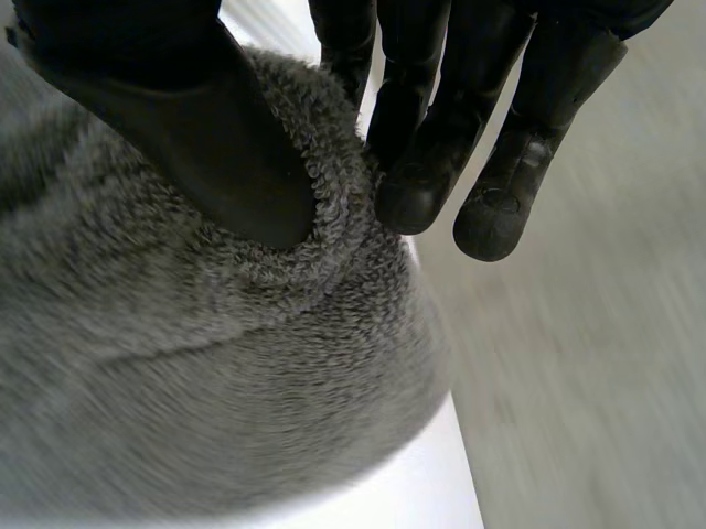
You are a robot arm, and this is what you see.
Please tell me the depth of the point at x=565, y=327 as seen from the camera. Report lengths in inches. Maybe 24.9 in.
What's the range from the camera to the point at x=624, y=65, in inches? Close to 24.3 in.
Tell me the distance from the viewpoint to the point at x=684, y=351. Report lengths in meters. It's roughly 0.554 m from the lens.
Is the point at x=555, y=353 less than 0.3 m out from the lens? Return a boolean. false
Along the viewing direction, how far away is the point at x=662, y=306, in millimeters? Depth: 570 mm.
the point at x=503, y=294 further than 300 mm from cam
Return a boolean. true
